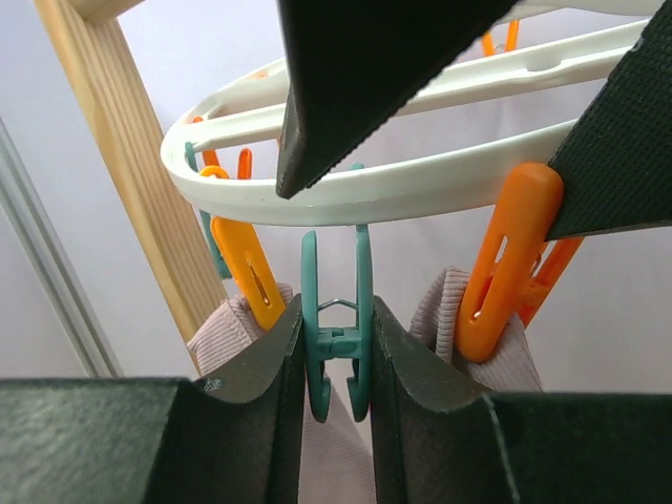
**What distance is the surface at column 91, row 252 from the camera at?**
57.0 centimeters.

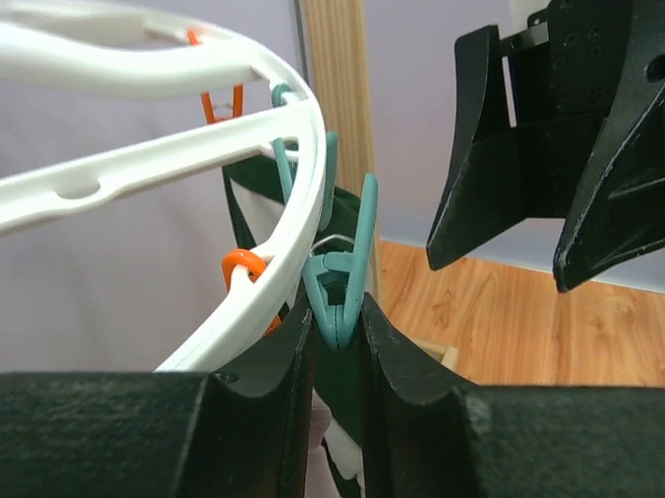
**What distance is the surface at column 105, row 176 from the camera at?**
13.2 centimeters.

